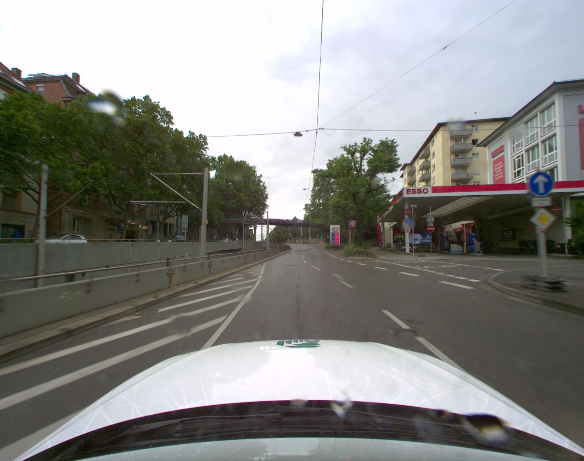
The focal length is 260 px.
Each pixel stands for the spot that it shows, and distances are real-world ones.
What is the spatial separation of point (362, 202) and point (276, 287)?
1999 centimetres

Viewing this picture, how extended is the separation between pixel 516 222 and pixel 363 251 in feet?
75.3

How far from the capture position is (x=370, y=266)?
15.3 meters

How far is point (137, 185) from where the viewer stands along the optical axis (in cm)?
3281

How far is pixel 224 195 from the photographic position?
69.1 metres

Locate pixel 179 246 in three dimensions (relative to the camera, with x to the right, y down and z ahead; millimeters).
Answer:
(-11209, 1565, 26358)

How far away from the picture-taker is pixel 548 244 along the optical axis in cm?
2524

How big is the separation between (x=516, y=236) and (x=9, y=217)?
56661 millimetres

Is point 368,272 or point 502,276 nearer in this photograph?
point 502,276

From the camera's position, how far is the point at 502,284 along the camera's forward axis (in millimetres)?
7183

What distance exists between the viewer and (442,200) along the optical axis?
2778 centimetres

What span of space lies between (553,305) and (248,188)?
71.5m

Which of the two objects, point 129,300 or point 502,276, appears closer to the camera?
point 129,300

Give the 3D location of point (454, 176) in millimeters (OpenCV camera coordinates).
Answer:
(30732, -9984, 50136)

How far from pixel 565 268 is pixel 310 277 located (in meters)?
9.84

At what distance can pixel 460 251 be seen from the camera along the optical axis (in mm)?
29274

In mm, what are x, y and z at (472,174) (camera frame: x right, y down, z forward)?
(33524, -10190, 49074)

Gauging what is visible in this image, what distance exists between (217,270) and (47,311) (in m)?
8.51

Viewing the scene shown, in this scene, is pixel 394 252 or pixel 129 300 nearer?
pixel 129 300

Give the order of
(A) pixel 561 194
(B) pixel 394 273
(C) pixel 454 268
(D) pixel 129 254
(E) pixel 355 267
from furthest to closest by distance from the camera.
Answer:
(A) pixel 561 194 → (D) pixel 129 254 → (E) pixel 355 267 → (C) pixel 454 268 → (B) pixel 394 273

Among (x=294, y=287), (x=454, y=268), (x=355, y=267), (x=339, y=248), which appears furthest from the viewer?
(x=339, y=248)

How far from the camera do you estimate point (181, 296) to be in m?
7.99

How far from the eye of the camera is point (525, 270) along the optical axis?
10272 millimetres
